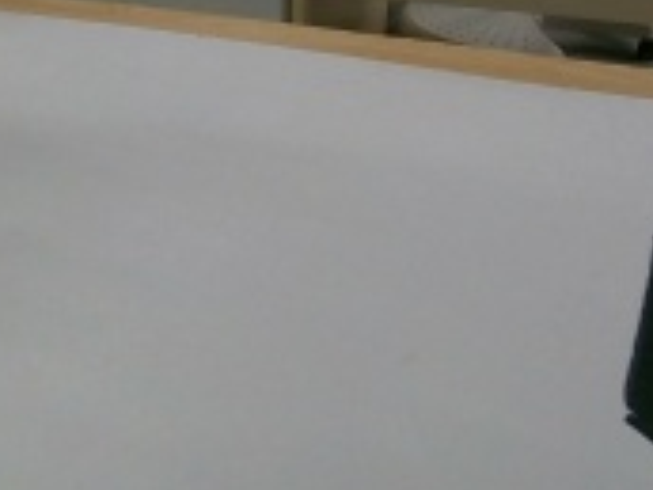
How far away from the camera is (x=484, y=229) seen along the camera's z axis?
312 mm

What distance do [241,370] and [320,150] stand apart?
0.467 feet

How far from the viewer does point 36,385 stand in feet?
0.760

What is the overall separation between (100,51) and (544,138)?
0.242 m

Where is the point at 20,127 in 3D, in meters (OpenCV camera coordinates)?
(-0.144, -0.056, 0.371)

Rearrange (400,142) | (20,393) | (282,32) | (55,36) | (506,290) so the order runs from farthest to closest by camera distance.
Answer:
(282,32) > (55,36) > (400,142) > (506,290) > (20,393)

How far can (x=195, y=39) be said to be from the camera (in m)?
0.471

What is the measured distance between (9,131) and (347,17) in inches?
60.68

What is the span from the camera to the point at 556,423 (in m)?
0.235

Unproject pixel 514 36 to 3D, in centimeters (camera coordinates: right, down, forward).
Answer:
(42.2, -48.4, 198.6)

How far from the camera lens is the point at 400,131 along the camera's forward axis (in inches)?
14.92

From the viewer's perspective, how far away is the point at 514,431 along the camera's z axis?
231 millimetres

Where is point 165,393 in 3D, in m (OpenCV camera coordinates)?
(-0.046, 0.042, 0.233)

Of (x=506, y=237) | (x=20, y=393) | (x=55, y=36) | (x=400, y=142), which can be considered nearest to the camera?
(x=20, y=393)

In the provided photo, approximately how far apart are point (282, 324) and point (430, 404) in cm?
5.2

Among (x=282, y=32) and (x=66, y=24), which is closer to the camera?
(x=66, y=24)

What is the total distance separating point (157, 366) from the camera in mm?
242

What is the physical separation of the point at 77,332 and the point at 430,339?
0.108 metres

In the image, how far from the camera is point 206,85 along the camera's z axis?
0.415 metres

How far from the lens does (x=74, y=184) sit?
1.075 feet

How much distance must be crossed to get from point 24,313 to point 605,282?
0.189m

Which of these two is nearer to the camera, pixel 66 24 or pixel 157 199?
pixel 157 199

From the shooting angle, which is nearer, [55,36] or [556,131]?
[556,131]
